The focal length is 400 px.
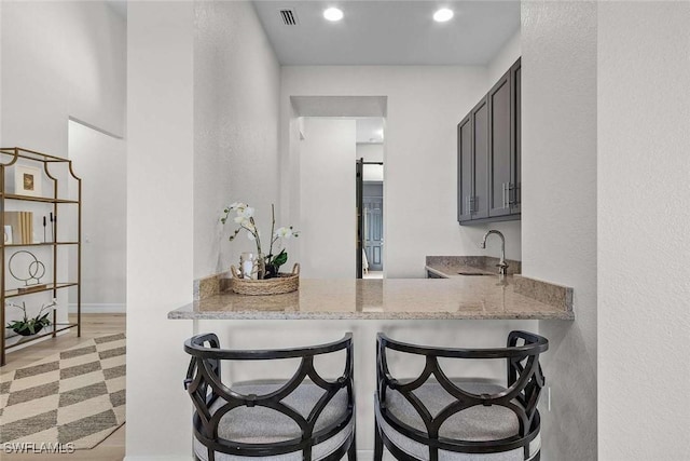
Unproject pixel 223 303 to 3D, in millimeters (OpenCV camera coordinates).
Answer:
(-499, 301, 1629)

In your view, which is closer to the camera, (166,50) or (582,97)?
(582,97)

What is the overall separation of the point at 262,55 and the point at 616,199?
268 centimetres

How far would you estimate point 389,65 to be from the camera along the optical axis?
3824mm

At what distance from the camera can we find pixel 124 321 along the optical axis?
479cm

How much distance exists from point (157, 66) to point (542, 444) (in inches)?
89.6

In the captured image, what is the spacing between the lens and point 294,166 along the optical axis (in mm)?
4336

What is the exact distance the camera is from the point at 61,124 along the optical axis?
13.0ft

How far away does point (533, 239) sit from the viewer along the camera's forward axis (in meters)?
1.66

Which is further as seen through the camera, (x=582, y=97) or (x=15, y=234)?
(x=15, y=234)

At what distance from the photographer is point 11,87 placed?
3.40m

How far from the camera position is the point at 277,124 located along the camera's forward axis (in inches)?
146

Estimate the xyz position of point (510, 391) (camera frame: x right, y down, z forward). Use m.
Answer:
(0.44, 0.43, 1.06)

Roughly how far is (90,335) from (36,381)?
1.35 m

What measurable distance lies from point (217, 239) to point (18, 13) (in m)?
3.27

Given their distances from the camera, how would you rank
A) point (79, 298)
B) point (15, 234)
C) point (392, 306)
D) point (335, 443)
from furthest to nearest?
point (79, 298) > point (15, 234) > point (392, 306) > point (335, 443)

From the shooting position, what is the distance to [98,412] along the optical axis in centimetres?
234

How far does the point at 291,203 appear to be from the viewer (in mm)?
4234

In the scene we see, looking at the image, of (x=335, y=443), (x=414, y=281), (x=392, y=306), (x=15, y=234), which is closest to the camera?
(x=335, y=443)

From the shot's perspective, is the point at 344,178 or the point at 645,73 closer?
the point at 645,73

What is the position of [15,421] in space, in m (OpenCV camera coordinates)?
(-1.87, 1.08, 2.25)

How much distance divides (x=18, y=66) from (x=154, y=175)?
9.55 ft

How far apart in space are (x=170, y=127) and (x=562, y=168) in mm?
1583
